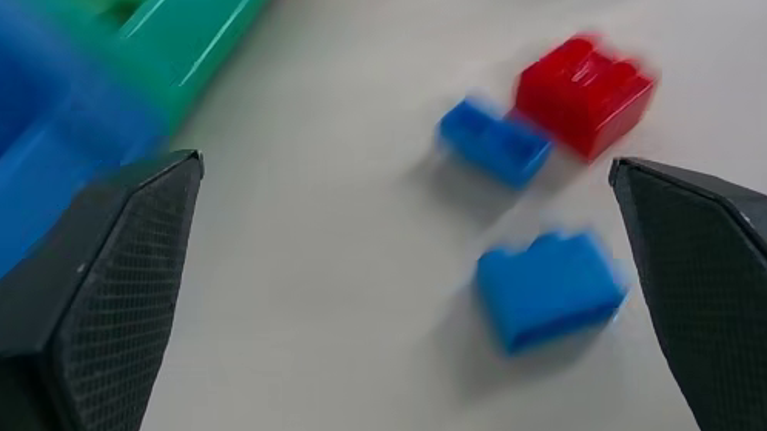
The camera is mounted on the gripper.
Query: With scissors working down from the picture's top, which of the hollow-side-up blue block at (556,288) or the red block at (587,96) do they reach first?
Result: the red block
Query: After turning this image 90 degrees to the left, is the red block at (587,96) in the bottom or top half?
Result: top
